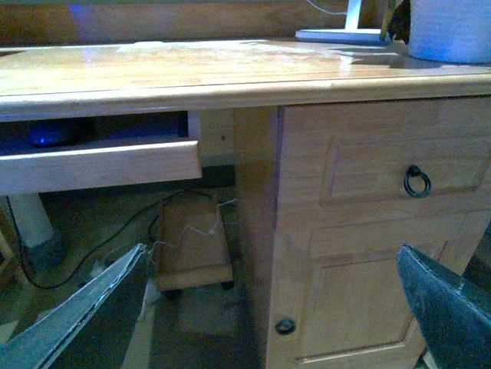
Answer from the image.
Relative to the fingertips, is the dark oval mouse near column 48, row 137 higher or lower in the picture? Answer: In the picture, the dark oval mouse near column 48, row 137 appears higher than the fingertips.
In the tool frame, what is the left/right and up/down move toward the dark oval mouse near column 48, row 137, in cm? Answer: Shift 22.3 cm to the left and 4.7 cm down.
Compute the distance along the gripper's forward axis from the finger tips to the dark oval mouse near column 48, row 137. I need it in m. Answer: Close to 0.237 m.
